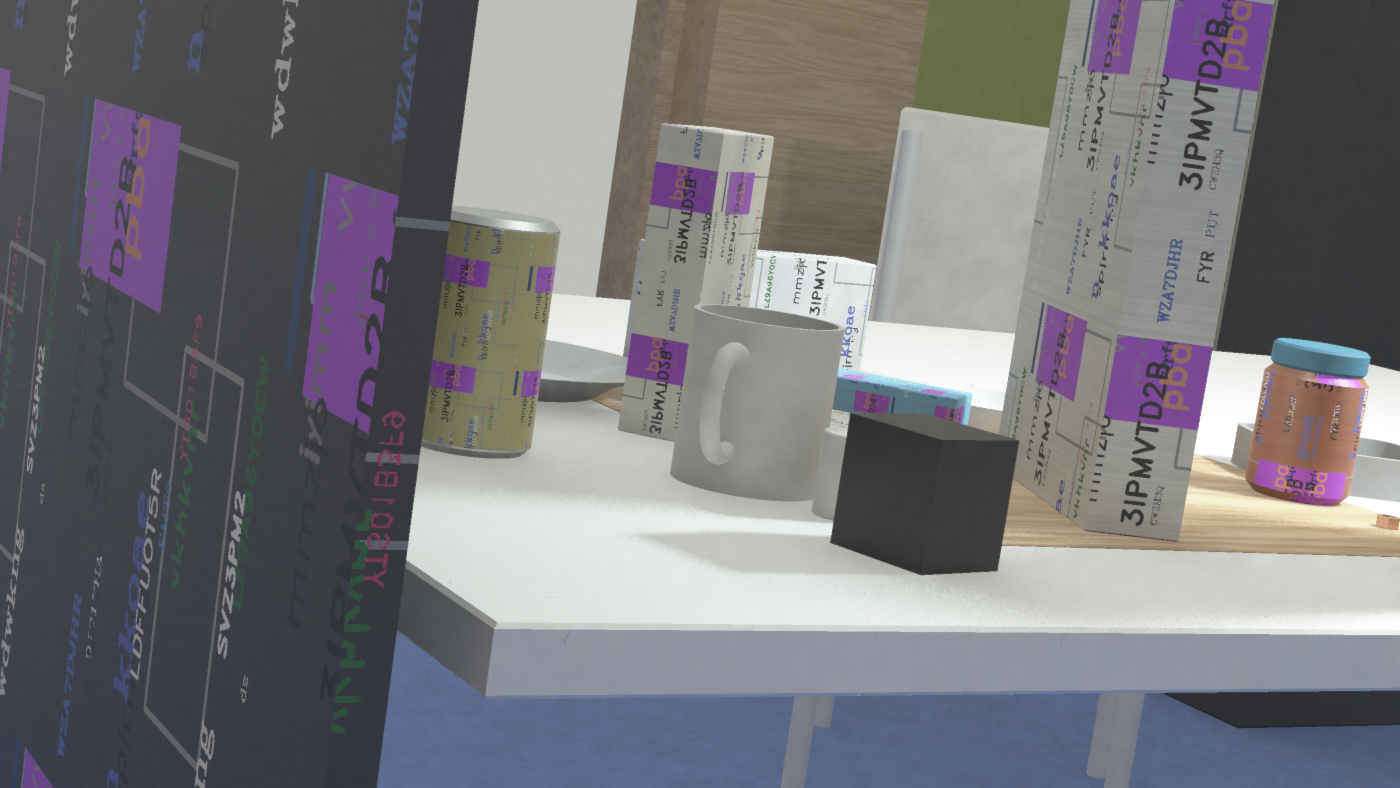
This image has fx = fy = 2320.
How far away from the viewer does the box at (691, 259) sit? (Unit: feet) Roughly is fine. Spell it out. Four feet.
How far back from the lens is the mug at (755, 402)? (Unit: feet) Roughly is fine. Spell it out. Four feet.
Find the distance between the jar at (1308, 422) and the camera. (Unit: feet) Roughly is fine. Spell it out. Five feet.
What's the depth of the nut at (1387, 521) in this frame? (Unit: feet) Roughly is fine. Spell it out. Five feet.
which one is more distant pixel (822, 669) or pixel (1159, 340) Pixel (1159, 340).
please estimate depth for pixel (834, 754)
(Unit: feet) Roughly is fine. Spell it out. Ten feet.
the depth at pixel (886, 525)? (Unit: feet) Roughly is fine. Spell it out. Three feet.
